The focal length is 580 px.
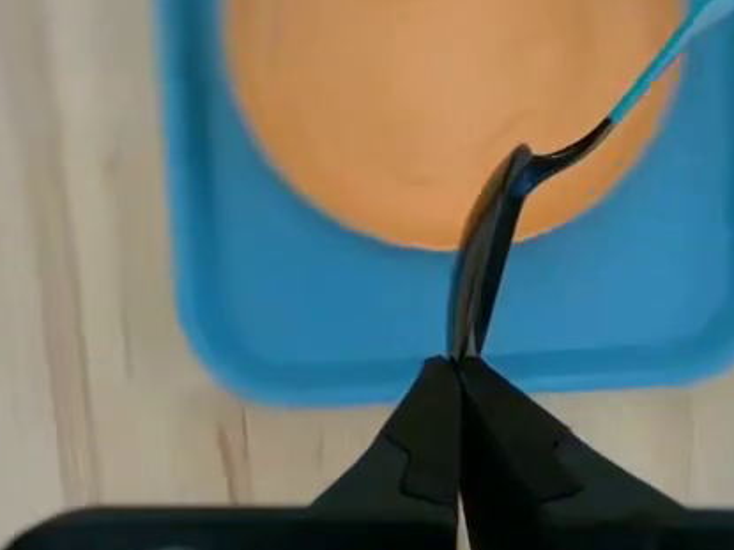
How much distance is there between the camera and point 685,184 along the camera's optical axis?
1.114 ft

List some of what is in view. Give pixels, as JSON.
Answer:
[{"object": "spoon", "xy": [501, 234]}]

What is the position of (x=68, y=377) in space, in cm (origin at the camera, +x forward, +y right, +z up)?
(36.4, -18.5, -6.4)

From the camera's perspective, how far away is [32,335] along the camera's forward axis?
1.191 feet

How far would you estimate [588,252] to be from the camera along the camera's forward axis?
344mm

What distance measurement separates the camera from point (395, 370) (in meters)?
0.343

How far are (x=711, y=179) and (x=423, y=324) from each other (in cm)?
19.6

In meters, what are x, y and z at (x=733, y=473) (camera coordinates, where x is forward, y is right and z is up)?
(0.351, 0.233, -0.126)

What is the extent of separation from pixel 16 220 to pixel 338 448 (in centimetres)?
24.1

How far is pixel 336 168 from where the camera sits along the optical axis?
12.83 inches

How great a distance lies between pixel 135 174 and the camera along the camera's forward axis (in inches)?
13.92

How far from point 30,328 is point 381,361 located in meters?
0.217

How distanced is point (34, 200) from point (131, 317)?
9.1cm

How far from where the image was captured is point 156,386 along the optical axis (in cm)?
36.1

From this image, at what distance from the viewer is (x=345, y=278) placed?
35.0 centimetres
